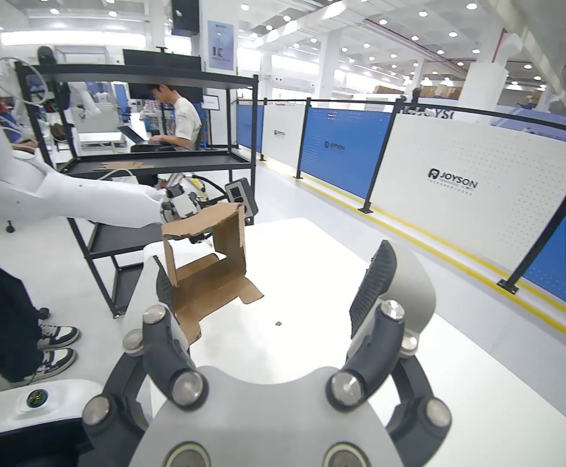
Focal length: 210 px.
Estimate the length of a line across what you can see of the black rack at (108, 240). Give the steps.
Physical size ≈ 40.5 cm
Edge pixels: (141, 174), (150, 67)
Size in pixels = √((150 - 141)² + (174 - 67)²) = 107 px
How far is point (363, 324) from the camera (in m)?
0.079
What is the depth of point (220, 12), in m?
3.044
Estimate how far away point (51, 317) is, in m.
0.965
